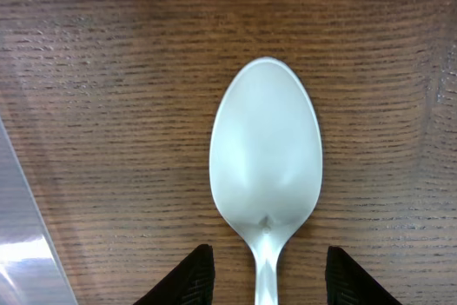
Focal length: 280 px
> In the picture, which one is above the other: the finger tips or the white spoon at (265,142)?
the white spoon at (265,142)
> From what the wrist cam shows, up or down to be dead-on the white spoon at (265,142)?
up
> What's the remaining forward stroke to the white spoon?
roughly 12mm
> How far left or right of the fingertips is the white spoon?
1mm left
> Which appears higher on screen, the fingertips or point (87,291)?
the fingertips
